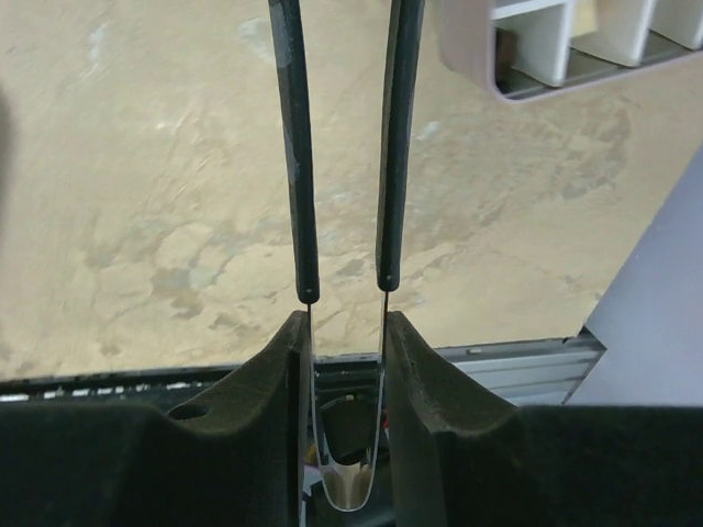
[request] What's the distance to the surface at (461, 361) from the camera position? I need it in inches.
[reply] 18.5 in.
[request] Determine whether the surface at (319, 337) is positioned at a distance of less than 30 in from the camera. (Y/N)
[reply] Y.
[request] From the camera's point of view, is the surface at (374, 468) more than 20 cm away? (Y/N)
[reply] Y.
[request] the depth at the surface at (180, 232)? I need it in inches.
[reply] 11.8 in.
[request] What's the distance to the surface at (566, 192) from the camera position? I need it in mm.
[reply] 373 mm.
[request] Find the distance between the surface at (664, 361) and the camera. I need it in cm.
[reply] 45.1 cm.
